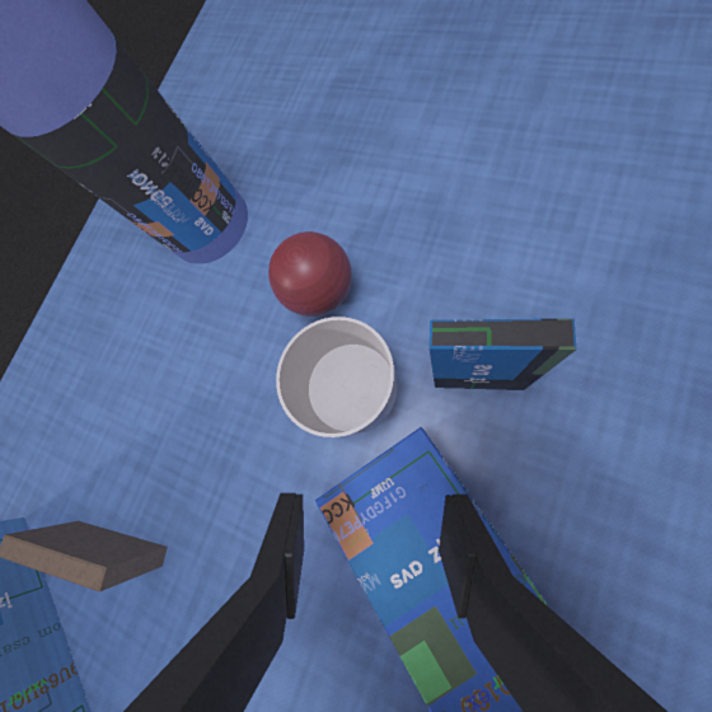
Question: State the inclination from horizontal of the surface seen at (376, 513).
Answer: 0°

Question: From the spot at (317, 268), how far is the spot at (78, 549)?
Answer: 0.171 meters

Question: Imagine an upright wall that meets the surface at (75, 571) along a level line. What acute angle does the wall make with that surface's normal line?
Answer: 0°

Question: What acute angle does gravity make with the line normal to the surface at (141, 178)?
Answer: 90°

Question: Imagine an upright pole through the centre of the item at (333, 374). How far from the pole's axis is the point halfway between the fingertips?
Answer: 0.058 meters

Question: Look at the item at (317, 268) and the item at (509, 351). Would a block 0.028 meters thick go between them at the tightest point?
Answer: yep

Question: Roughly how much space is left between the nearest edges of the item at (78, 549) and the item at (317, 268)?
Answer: 0.138 meters

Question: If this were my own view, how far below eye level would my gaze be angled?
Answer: 70°

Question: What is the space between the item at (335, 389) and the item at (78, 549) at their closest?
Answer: 0.101 meters

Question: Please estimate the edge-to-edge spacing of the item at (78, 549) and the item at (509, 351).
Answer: 0.162 meters

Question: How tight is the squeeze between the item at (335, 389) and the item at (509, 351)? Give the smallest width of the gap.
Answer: 0.016 meters

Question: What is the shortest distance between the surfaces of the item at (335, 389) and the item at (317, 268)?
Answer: 0.011 meters

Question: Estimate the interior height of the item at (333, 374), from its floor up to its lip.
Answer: 0.032 meters

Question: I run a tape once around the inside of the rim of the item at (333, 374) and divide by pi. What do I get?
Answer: 0.050 meters

